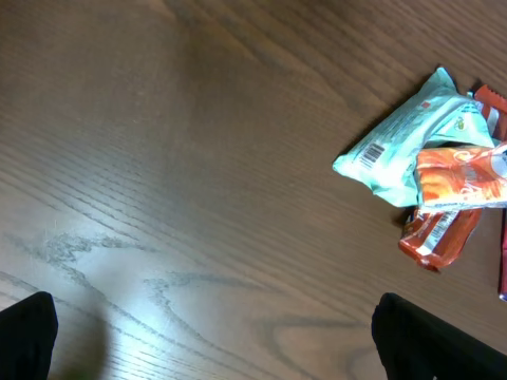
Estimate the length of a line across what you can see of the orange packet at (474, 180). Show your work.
Physical size ≈ 4.7 cm
Edges: (470, 147), (478, 207)
Apparent size = √((478 − 470)² + (207 − 147)²) = 61 px
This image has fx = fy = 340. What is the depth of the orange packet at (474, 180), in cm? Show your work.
Distance = focal length × physical size / apparent size = 340 × 4.7 / 61 = 26.2 cm
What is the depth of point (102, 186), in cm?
28.7
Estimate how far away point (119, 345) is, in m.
0.314
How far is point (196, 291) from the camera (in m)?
0.314
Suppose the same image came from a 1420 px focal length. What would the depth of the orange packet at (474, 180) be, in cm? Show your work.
Distance = focal length × physical size / apparent size = 1420 × 4.7 / 61 = 109.4 cm
